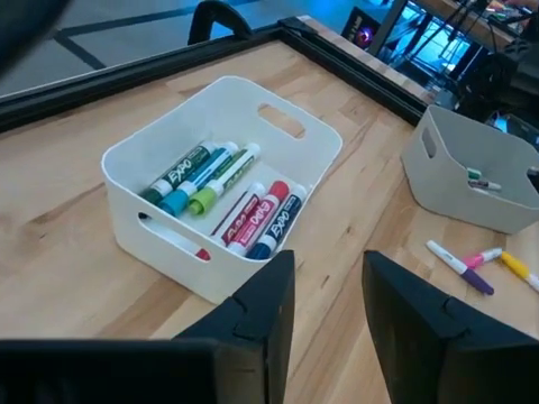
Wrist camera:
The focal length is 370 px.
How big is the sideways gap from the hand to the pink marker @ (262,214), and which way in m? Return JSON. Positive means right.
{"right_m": -0.045}
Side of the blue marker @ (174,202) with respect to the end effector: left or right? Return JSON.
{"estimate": "left"}
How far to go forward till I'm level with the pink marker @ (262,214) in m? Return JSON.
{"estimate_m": 0.223}
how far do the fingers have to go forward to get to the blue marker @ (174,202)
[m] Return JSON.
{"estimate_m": 0.201}
